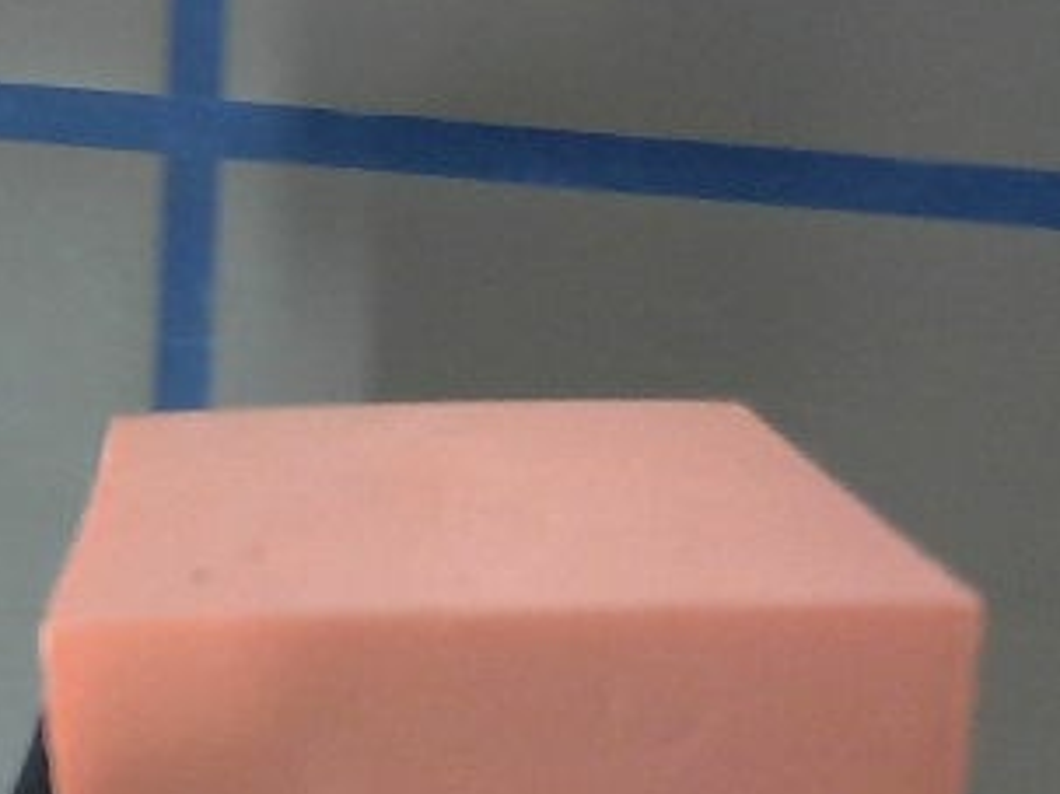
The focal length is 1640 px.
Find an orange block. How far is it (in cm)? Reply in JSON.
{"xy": [512, 746], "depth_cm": 11.2}
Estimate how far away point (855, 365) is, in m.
0.283
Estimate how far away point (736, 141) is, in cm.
27.8
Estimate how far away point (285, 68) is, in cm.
27.8
